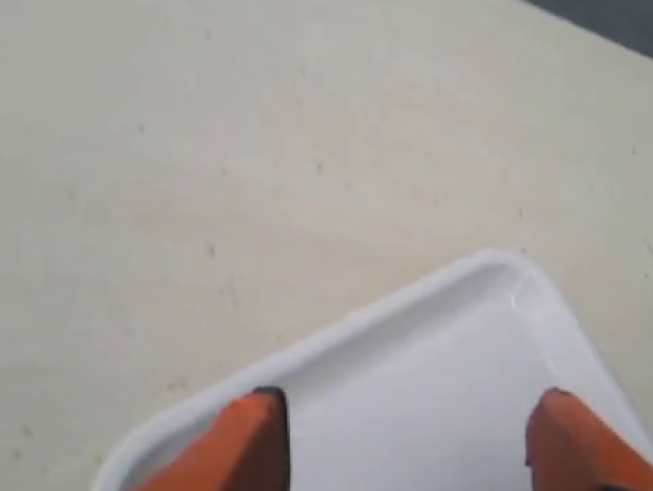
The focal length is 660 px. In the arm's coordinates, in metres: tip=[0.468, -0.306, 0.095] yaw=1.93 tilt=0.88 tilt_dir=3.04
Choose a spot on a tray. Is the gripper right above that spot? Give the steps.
Tray: pixel (413, 396)
Spot straight below the gripper: (255, 479)
Offset right in the picture ≈ 0.054 m
Offset up in the picture ≈ 0.029 m
Picture right, in the arm's axes = (cos(yaw), sin(yaw)) = (cos(1.93), sin(1.93)) = (-0.352, 0.936)
Picture up, in the arm's axes = (-sin(yaw), cos(yaw)) = (-0.936, -0.352)
Move = offset right * picture right + offset up * picture up = 0.054 * (-0.352, 0.936) + 0.029 * (-0.936, -0.352) = (-0.046, 0.040) m
Target = tip + move = (0.468, -0.306) + (-0.046, 0.040) = (0.422, -0.266) m
Distance to move = sqrt((-0.046)^2 + 0.040^2) = 0.061 m
Lined up (within 0.02 m)? 0.061 >= 0.02, so no
